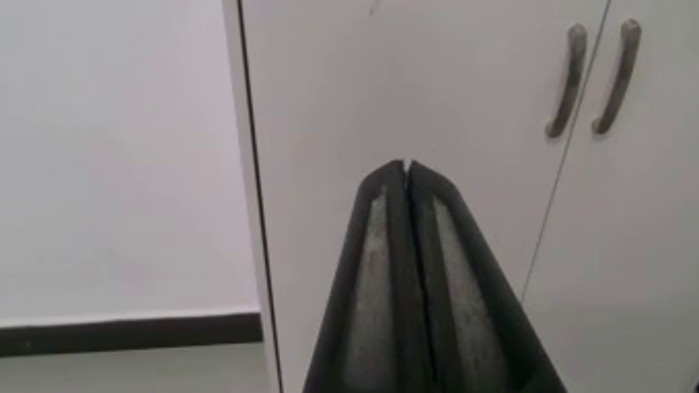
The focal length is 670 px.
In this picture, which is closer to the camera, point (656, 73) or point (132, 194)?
point (656, 73)

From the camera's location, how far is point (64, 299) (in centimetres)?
99.9

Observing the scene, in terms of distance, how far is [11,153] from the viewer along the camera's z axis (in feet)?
2.676

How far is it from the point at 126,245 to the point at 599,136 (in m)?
0.661

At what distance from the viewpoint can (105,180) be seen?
85.8cm

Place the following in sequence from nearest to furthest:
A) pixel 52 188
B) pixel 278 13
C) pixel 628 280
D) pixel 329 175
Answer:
pixel 278 13 → pixel 329 175 → pixel 628 280 → pixel 52 188

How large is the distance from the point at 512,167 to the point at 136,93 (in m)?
0.455

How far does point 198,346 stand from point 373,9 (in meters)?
0.792

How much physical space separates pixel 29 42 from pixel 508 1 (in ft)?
1.743

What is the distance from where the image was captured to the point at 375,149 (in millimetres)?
504

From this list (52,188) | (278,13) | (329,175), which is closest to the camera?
(278,13)

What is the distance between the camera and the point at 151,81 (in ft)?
2.521

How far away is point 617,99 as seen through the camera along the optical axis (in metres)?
0.491

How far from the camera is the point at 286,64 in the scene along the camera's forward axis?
17.50 inches

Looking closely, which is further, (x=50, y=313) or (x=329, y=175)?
(x=50, y=313)

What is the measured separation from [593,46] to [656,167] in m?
0.145

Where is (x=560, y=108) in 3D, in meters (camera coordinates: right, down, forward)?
(0.152, -0.063, 0.488)

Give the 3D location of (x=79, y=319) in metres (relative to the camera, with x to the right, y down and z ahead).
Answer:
(-0.413, 0.189, 1.028)

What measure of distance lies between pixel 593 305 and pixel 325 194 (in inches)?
12.70

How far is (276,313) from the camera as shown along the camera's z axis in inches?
24.14

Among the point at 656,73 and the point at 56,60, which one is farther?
the point at 56,60

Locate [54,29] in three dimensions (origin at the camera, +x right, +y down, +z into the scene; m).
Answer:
(-0.312, -0.176, 0.719)

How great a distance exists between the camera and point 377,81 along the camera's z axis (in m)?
0.464
